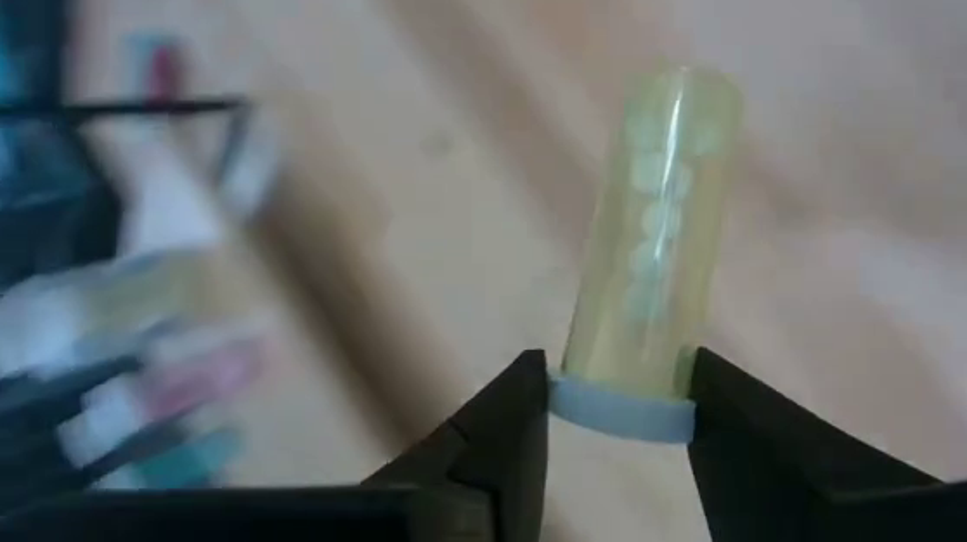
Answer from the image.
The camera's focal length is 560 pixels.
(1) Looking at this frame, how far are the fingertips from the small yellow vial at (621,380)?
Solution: 1.7 cm
